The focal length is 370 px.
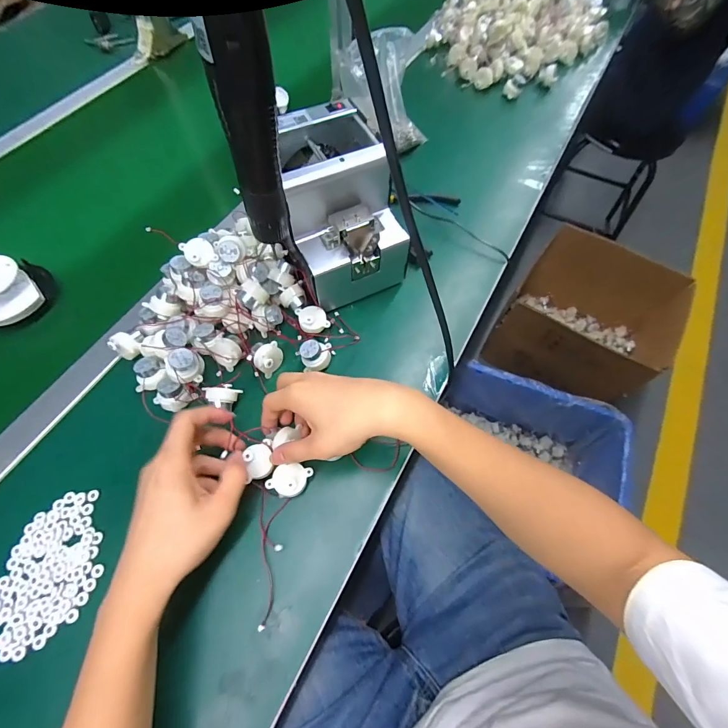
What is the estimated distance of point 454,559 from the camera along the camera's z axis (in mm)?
513

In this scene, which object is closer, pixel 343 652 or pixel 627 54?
pixel 343 652

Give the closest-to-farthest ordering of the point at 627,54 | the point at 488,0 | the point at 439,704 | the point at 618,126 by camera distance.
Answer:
the point at 439,704 → the point at 488,0 → the point at 627,54 → the point at 618,126

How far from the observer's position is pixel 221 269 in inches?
16.88

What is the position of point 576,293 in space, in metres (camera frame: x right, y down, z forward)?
(0.719, -0.238, 1.246)

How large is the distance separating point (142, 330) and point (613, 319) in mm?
1318

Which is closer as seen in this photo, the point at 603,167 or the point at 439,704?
the point at 439,704

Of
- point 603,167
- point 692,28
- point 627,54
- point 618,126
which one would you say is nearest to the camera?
point 692,28

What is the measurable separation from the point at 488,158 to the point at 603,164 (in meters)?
0.956

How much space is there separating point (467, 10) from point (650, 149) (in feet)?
2.674

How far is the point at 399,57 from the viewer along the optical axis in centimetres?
55.0

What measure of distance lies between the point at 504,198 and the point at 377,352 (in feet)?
1.868

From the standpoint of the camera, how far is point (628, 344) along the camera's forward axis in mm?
1137

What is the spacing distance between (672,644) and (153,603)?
1.133ft

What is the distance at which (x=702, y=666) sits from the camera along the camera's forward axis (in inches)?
8.38

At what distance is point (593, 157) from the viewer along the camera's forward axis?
4.615 ft

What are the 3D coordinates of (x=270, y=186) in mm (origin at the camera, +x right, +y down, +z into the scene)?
(-75, -143, 295)

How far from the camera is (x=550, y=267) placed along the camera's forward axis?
127.0 cm

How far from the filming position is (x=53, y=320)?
53.2 cm

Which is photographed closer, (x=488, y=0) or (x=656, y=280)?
(x=488, y=0)

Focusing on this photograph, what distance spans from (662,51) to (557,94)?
44.8cm

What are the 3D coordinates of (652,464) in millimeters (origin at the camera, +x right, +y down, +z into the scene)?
(898, 314, 1139)

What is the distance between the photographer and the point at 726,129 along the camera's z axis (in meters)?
1.879
